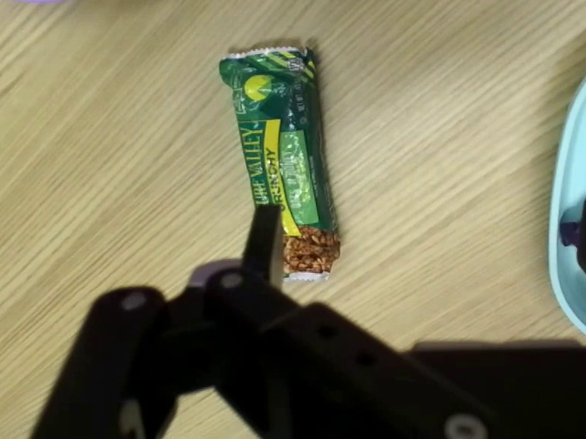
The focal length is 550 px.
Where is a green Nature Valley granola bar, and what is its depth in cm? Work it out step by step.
Pixel: (271, 73)
Edge pixels: (263, 49), (308, 279)
Span in pixels = √((308 − 263)² + (279 − 49)²) = 234 px
Real span ≈ 12.9 cm
Distance from the camera = focal length × real span / span in pixels = 550 × 12.9 / 234 = 30.3 cm
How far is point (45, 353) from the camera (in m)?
0.389
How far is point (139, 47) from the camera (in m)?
0.303
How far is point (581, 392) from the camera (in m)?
0.085
